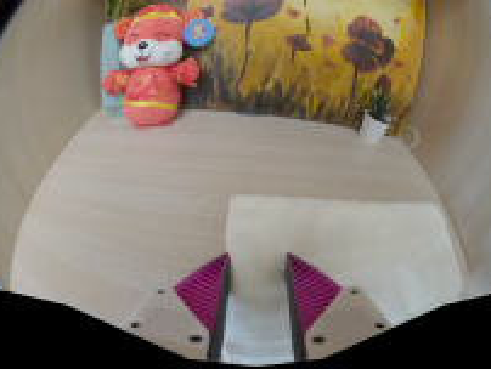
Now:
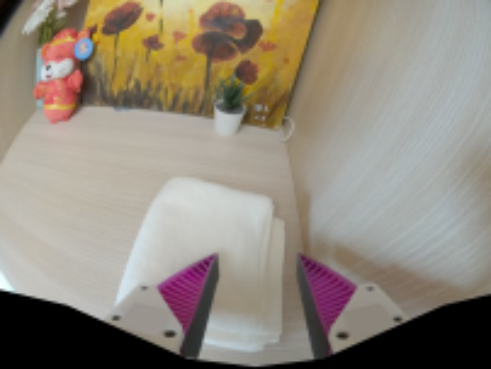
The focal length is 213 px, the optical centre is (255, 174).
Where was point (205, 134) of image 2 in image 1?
[358, 143]
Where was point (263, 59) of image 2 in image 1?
[395, 75]
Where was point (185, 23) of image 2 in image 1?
[334, 29]
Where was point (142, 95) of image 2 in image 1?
[282, 100]
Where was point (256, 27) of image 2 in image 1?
[390, 46]
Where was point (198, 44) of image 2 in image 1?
[346, 53]
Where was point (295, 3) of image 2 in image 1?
[412, 29]
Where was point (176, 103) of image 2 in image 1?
[321, 110]
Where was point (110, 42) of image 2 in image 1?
[238, 32]
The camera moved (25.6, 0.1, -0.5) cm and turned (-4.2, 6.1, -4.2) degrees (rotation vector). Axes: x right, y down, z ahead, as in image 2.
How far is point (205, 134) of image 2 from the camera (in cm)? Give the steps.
Match in image 1: (358, 143)
Lens distortion: too large to triangulate
Depth by eye: about 39.1 cm
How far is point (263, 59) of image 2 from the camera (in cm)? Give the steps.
Match in image 1: (395, 75)
Lens distortion: too large to triangulate
Depth by eye: about 35.3 cm
